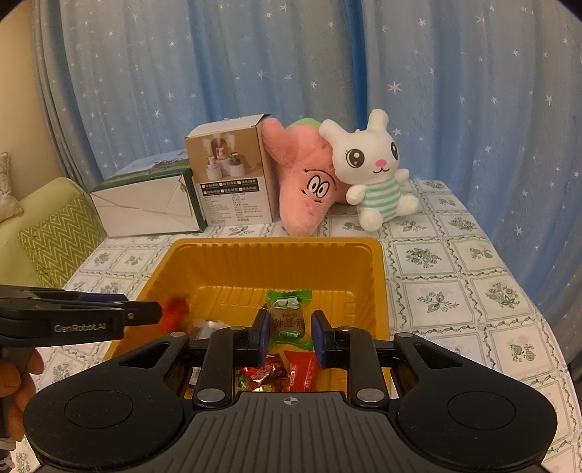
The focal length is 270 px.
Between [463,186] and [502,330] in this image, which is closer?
[502,330]

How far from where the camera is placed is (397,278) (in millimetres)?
335

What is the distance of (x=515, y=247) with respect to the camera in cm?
57.2

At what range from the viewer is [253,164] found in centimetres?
42.5

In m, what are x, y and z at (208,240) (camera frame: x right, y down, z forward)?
(-0.105, -0.014, 0.339)

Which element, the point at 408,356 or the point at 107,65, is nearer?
the point at 408,356

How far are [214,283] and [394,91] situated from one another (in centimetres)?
50.5

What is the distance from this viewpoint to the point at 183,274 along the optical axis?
13.47 inches

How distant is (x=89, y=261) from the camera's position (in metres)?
0.469

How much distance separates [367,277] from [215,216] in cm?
32.3

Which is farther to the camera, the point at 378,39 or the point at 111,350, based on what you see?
the point at 378,39

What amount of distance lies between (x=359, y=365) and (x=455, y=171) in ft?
2.201

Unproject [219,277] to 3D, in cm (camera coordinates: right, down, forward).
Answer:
(-9.5, 3.5, 35.6)

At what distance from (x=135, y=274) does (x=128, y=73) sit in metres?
0.772

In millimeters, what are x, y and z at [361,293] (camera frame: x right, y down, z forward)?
(79, 46, 291)

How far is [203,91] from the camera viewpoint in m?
0.673

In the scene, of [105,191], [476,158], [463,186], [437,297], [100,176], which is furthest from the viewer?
[100,176]

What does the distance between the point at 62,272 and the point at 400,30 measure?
136.8 cm

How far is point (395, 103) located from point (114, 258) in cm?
66.1

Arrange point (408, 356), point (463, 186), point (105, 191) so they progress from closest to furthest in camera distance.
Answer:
point (408, 356) → point (105, 191) → point (463, 186)

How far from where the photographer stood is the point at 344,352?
0.090 m

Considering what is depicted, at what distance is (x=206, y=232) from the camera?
1.620 feet

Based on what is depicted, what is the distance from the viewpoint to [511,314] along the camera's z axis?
249 mm
